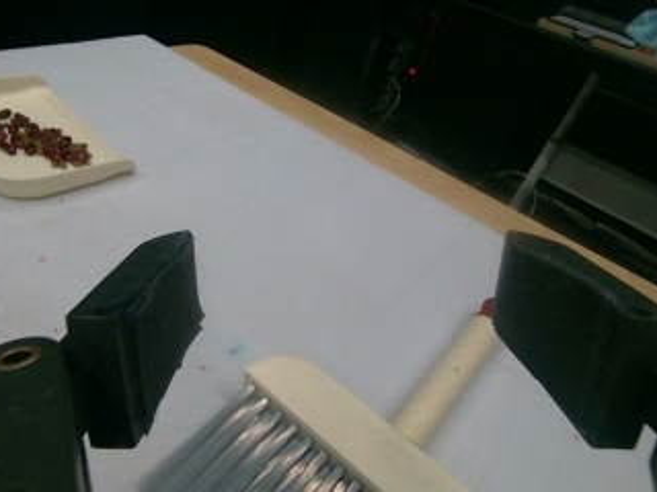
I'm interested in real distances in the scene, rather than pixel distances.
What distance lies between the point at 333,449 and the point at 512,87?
1668mm

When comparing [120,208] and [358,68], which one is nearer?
[120,208]

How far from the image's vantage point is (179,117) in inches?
17.78

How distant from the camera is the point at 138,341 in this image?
0.070 metres

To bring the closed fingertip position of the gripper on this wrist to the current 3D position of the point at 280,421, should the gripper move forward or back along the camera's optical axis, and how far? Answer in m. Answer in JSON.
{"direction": "forward", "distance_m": 0.102}

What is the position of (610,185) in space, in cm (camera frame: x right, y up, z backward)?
(91.1, 19.6, -147.1)

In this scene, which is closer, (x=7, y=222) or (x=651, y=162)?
(x=7, y=222)

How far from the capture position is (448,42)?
70.25 inches

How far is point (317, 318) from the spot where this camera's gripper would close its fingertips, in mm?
185

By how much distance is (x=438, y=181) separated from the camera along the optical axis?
20.19 inches

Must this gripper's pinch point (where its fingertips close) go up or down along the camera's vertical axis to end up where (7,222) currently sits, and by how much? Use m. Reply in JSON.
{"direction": "up", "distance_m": 0.025}

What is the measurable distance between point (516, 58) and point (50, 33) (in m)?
1.428

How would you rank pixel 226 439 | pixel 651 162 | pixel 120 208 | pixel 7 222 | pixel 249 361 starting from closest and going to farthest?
pixel 226 439 < pixel 249 361 < pixel 7 222 < pixel 120 208 < pixel 651 162

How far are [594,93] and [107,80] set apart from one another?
1422mm

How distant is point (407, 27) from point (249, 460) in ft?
6.174

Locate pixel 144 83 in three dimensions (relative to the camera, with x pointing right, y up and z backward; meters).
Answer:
(-0.208, 0.185, -0.494)

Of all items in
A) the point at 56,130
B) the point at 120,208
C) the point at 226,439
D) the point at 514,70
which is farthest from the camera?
the point at 514,70

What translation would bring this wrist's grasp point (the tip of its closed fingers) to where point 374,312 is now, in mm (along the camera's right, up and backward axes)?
(27, -38, -197)

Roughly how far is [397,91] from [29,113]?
1654 millimetres

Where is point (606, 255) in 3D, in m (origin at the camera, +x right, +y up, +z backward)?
(1.015, -0.034, -1.662)

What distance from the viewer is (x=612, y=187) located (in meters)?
1.470

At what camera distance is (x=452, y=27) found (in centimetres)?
175.3

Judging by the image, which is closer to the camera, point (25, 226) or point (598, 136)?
point (25, 226)

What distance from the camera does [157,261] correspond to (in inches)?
3.28

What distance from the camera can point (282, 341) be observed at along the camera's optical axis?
0.272 metres

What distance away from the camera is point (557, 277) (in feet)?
0.275

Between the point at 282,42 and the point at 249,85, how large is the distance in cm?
103.0
